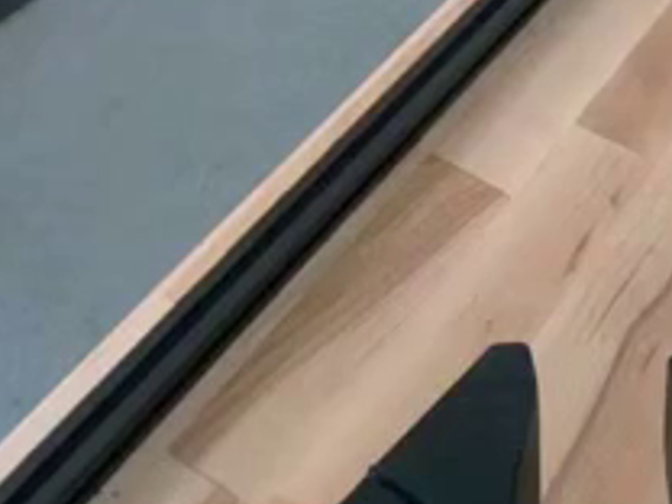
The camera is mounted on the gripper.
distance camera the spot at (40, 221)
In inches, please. ~61.8 in.
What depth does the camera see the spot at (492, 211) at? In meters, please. ~0.453 m.
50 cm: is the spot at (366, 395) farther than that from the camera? No.
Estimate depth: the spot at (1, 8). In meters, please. ~1.855 m.
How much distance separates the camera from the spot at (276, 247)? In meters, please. ~0.436 m.
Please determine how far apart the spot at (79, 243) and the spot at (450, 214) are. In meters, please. ~1.159 m.
